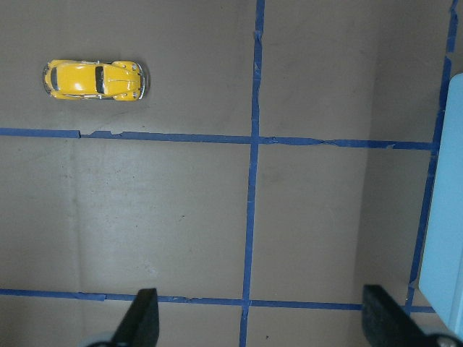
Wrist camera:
If the end effector wanted to touch the yellow beetle car, how should it shift along each of its own axes? Answer: The hand-frame displacement from the fingertips to the yellow beetle car is 20.9 cm left, 14.3 cm up and 26.1 cm forward.
